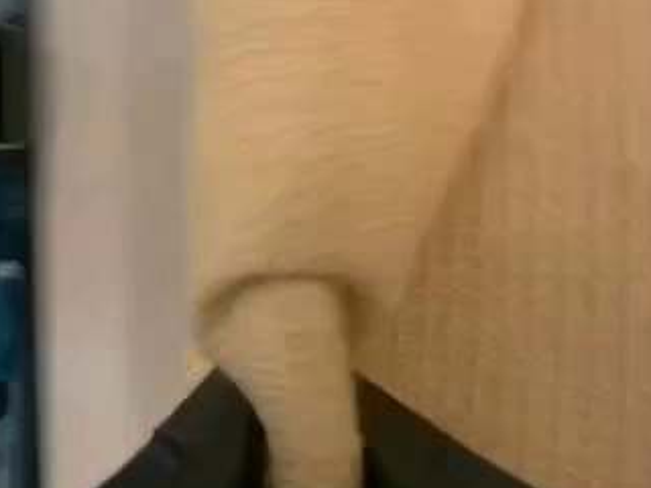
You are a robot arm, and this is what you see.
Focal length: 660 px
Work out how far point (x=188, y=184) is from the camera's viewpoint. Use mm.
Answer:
~170mm
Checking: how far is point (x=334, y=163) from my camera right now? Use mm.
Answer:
~95mm
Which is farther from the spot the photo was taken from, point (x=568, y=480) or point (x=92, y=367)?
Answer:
Point (x=92, y=367)
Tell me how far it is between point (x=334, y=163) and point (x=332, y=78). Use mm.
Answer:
~12mm
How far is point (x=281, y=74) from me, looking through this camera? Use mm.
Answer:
~95mm
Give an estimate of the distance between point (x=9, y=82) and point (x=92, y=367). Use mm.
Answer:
~97mm
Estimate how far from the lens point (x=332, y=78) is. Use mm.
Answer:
~96mm
